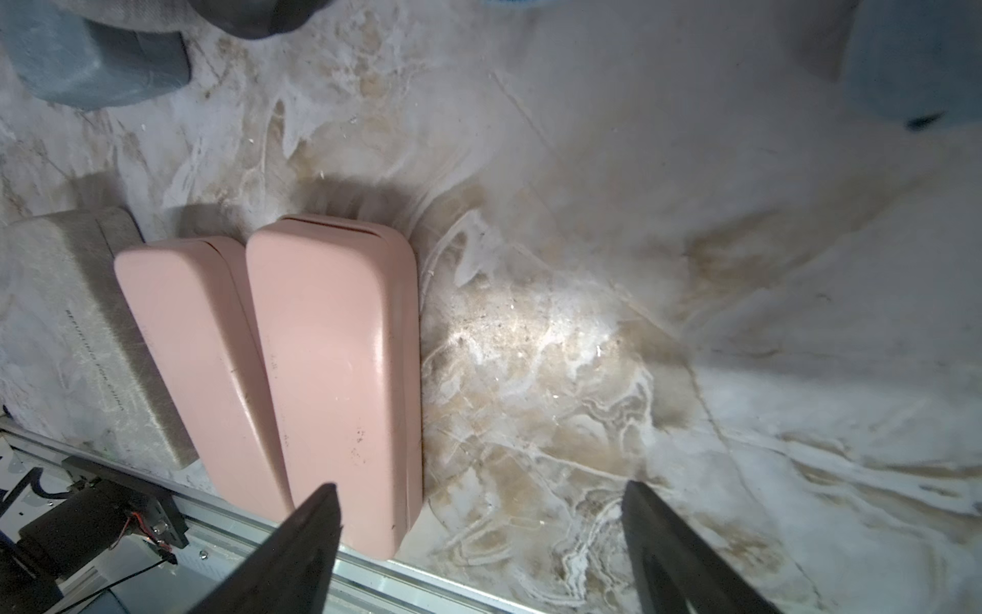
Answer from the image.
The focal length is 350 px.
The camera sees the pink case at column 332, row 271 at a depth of 0.126 meters.
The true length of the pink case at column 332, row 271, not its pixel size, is 0.162 meters.
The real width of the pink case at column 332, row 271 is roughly 0.069 meters.
